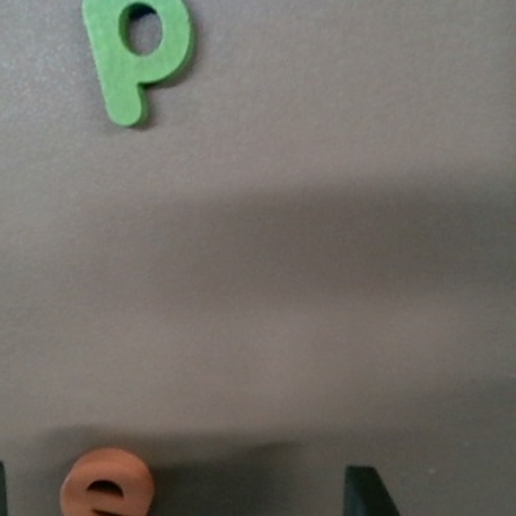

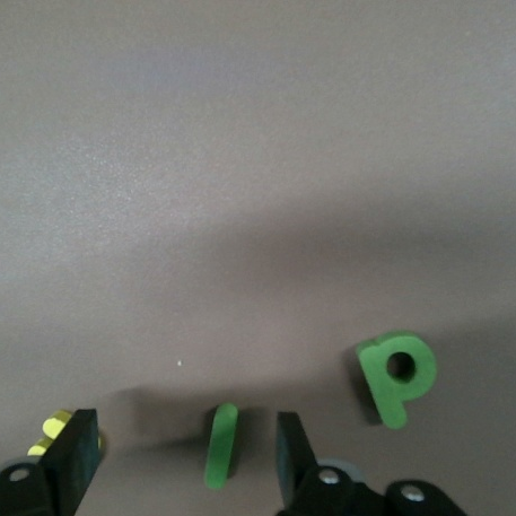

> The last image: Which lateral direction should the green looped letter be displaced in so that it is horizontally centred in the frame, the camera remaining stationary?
Left
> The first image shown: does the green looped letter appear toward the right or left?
Left
